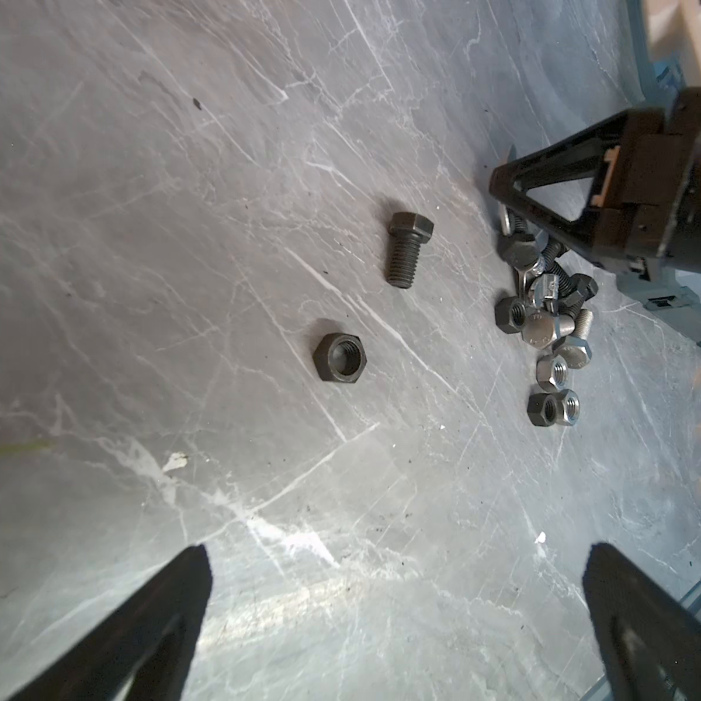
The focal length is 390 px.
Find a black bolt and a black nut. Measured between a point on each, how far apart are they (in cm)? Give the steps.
Black bolt: pixel (405, 248), depth ≈ 20.0 cm
Black nut: pixel (340, 358), depth ≈ 18.4 cm
Difference across the image ≈ 6.0 cm
Depth difference = 20.0 − 18.4 = 1.6 cm
Distance = √(difference across the image² + depth difference²) = √(6.0² + 1.6²) = 6.2 cm
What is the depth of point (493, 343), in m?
0.262
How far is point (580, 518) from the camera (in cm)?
31.9
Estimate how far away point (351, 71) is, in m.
0.203
